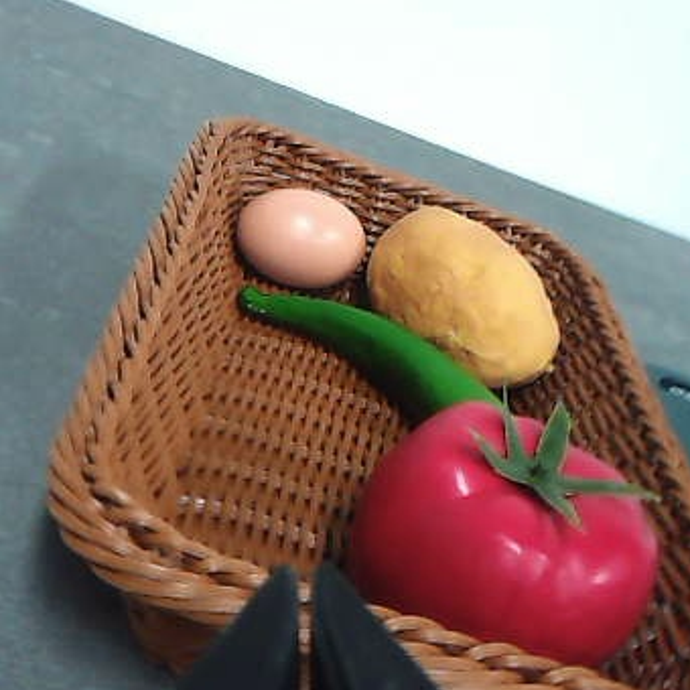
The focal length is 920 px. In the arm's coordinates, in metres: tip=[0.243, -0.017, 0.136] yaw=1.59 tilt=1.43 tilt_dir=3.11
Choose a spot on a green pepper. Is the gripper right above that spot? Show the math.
Green pepper: pixel (376, 346)
Spot straight below the gripper: below the picture
Offset right in the picture ≈ 0.054 m
Offset up in the picture ≈ 0.230 m
Picture right, in the arm's axes = (cos(yaw), sin(yaw)) = (cos(1.59), sin(1.59)) = (-0.019, 1.000)
Picture up, in the arm's axes = (-sin(yaw), cos(yaw)) = (-1.000, -0.019)
Move = offset right × picture right + offset up × picture up = 0.054 × (-0.019, 1.000) + 0.230 × (-1.000, -0.019) = (-0.231, 0.050) m
Goal = tip + move = (0.243, -0.017) + (-0.231, 0.050) = (0.012, 0.033) m
Distance to move = √((-0.231)² + 0.050²) = 0.236 m
Lined up (within 0.02 m)? 0.236 ≥ 0.02, so no
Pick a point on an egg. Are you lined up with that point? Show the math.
Egg: pixel (301, 238)
Spot straight below the gripper: below the picture
Offset right in the picture ≈ 0.016 m
Offset up in the picture ≈ 0.279 m
Picture right, in the arm's axes = (cos(yaw), sin(yaw)) = (cos(1.59), sin(1.59)) = (-0.019, 1.000)
Picture up, in the arm's axes = (-sin(yaw), cos(yaw)) = (-1.000, -0.019)
Move = offset right × picture right + offset up × picture up = 0.016 × (-0.019, 1.000) + 0.279 × (-1.000, -0.019) = (-0.279, 0.011) m
Goal = tip + move = (0.243, -0.017) + (-0.279, 0.011) = (-0.036, -0.006) m
Distance to move = √((-0.279)² + 0.011²) = 0.279 m
Lined up (within 0.02 m)? 0.279 ≥ 0.02, so no
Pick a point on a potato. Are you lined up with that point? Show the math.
Potato: pixel (463, 295)
Spot straight below the gripper: below the picture
Offset right in the picture ≈ 0.083 m
Offset up in the picture ≈ 0.246 m
Picture right, in the arm's axes = (cos(yaw), sin(yaw)) = (cos(1.59), sin(1.59)) = (-0.019, 1.000)
Picture up, in the arm's axes = (-sin(yaw), cos(yaw)) = (-1.000, -0.019)
Move = offset right × picture right + offset up × picture up = 0.083 × (-0.019, 1.000) + 0.246 × (-1.000, -0.019) = (-0.248, 0.078) m
Goal = tip + move = (0.243, -0.017) + (-0.248, 0.078) = (-0.005, 0.061) m
Distance to move = √((-0.248)² + 0.078²) = 0.260 m
Lined up (within 0.02 m)? 0.260 ≥ 0.02, so no
